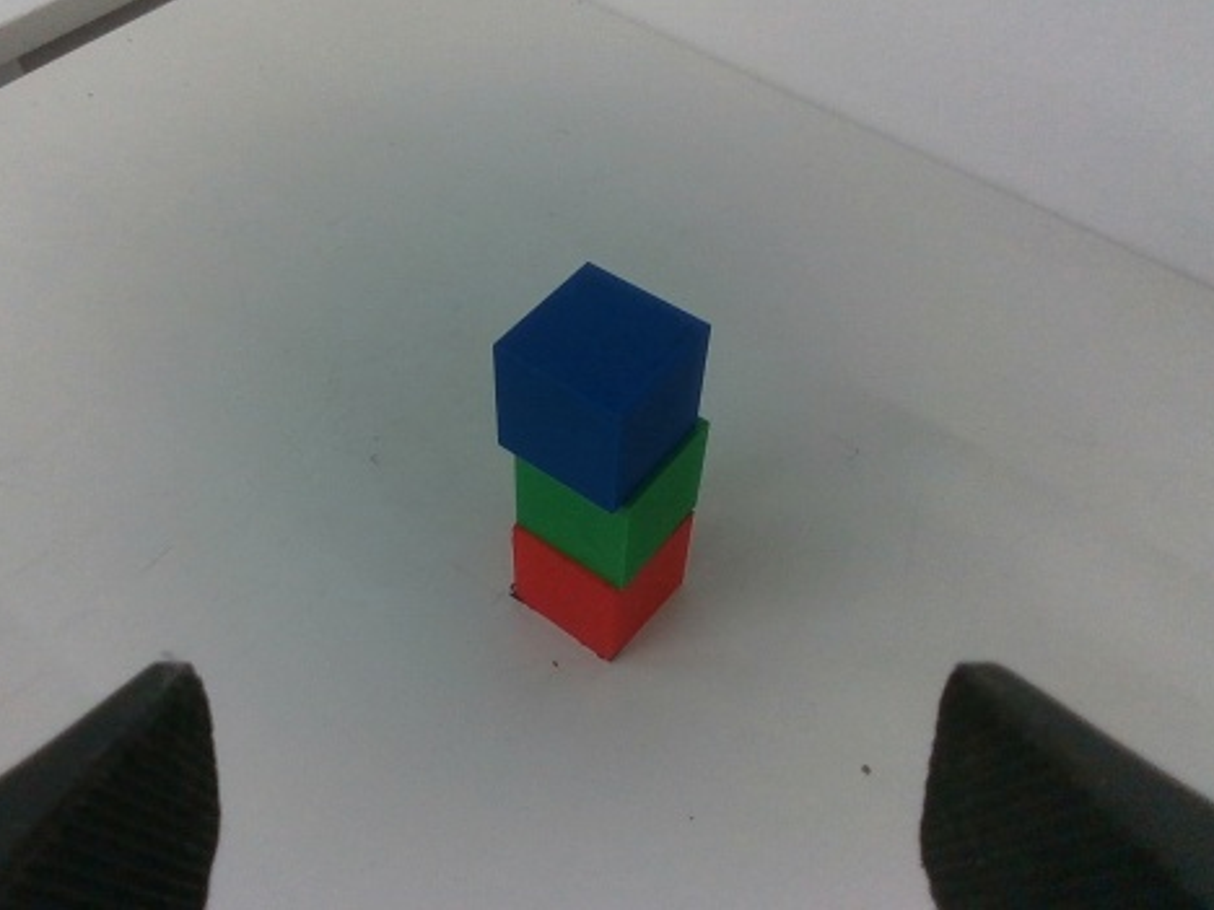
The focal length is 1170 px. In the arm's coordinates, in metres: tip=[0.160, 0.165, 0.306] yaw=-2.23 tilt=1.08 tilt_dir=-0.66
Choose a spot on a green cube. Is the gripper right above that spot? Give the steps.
Green cube: at (608, 537)
Spot straight below the gripper: below the picture
Error right in the picture ≈ 0.027 m
Error up in the picture ≈ 0.189 m
Picture right, in the arm's axes = (cos(yaw), sin(yaw)) = (cos(-2.23), sin(-2.23)) = (-0.612, -0.790)
Picture up, in the arm's axes = (-sin(yaw), cos(yaw)) = (0.790, -0.612)
Move = error right * picture right + error up * picture up = 0.027 * (-0.612, -0.790) + 0.189 * (0.790, -0.612) = (0.133, -0.137) m
Goal = tip + move = (0.160, 0.165) + (0.133, -0.137) = (0.293, 0.028) m
Length of the move = sqrt(0.133^2 + (-0.137)^2) = 0.191 m
Lined up (within 0.02 m)? 0.191 >= 0.02, so no
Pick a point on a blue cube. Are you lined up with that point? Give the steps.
Blue cube: at (603, 351)
Spot straight below the gripper: below the picture
Error right in the picture ≈ 0.021 m
Error up in the picture ≈ 0.206 m
Picture right, in the arm's axes = (cos(yaw), sin(yaw)) = (cos(-2.23), sin(-2.23)) = (-0.612, -0.790)
Picture up, in the arm's axes = (-sin(yaw), cos(yaw)) = (0.790, -0.612)
Move = error right * picture right + error up * picture up = 0.021 * (-0.612, -0.790) + 0.206 * (0.790, -0.612) = (0.150, -0.143) m
Goal = tip + move = (0.160, 0.165) + (0.150, -0.143) = (0.310, 0.022) m
Length of the move = sqrt(0.150^2 + (-0.143)^2) = 0.207 m
Lined up (within 0.02 m)? 0.207 >= 0.02, so no
